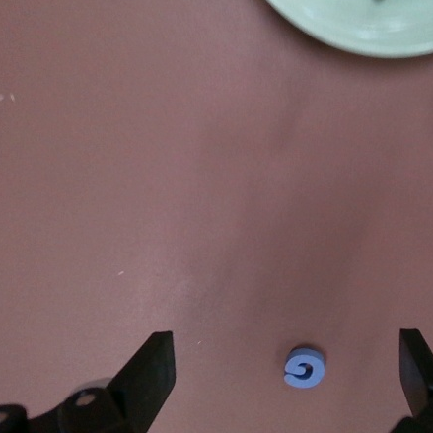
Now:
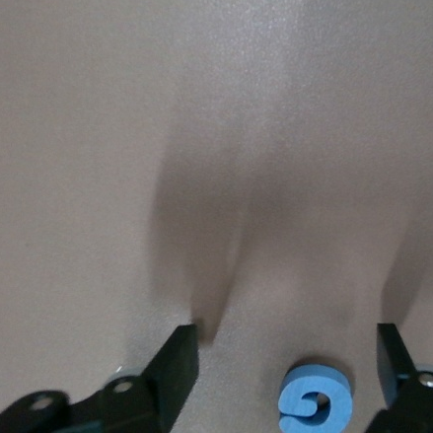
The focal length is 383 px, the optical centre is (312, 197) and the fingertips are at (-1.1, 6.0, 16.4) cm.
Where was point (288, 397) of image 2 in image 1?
[290, 364]
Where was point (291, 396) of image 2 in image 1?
[292, 364]
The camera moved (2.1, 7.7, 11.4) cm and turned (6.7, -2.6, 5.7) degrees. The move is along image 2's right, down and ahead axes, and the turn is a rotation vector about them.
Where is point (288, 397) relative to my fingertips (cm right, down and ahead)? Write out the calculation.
Match in image 1: (290, 364)
Lens distortion: small
Corrected for the turn = (290, 364) rotated by (-6.7, 2.6, -5.7) degrees = (327, 421)
Parallax in x = 327 - 288 = 39 px
Pixels from centre = 327 - 312 = 15 px
Depth = (focal length * move right - pixels from centre * move ahead) / parallax = (383 * 2.1 - 15 * 11.4) / 39 = (804.3 - 171) / 39 = 633.3 / 39 = 16.2 cm
Right of the camera = (x - centre x) * depth / focal length = (288 - 312) * 16.2 / 383 = -1.0 cm
Down from the camera = (y - centre y) * depth / focal length = (397 - 197) * 16.2 / 383 = 8.5 cm
Offset = (right, down, depth) - fingertips = (-1.0, 8.5, 16.2) - (-1.1, 6.0, 16.4) = (0.1, 2.5, -0.2) cm
Between the fingers? no
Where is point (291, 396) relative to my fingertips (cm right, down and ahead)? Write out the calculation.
Match in image 1: (292, 364)
Lens distortion: small
Corrected for the turn = (292, 364) rotated by (-6.7, 2.6, -5.7) degrees = (329, 421)
Parallax in x = 329 - 291 = 38 px
Pixels from centre = 329 - 312 = 17 px
Depth = (focal length * move right - pixels from centre * move ahead) / parallax = (383 * 2.1 - 17 * 11.4) / 38 = (804.3 - 193.8) / 38 = 610.5 / 38 = 16.1 cm
Right of the camera = (x - centre x) * depth / focal length = (291 - 312) * 16.1 / 383 = -0.9 cm
Down from the camera = (y - centre y) * depth / focal length = (396 - 197) * 16.1 / 383 = 8.4 cm
Offset = (right, down, depth) - fingertips = (-0.9, 8.4, 16.1) - (-1.1, 6.0, 16.4) = (0.2, 2.4, -0.3) cm
Between the fingers? no
